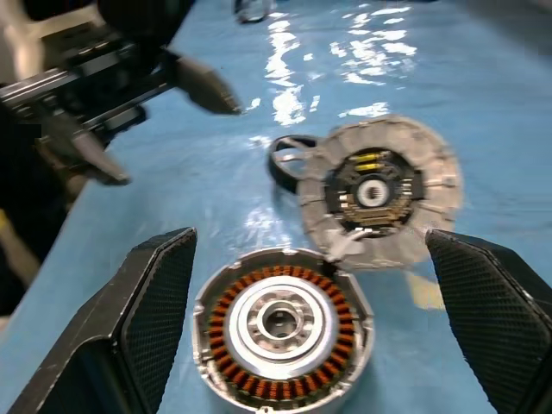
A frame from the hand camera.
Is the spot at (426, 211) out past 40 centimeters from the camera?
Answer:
No.
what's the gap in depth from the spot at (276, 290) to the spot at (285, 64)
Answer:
28.9 centimeters.
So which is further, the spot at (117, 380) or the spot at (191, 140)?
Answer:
The spot at (191, 140).
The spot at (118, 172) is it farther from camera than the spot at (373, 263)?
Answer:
No.
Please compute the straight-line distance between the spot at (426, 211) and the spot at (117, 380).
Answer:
17.3 centimeters.
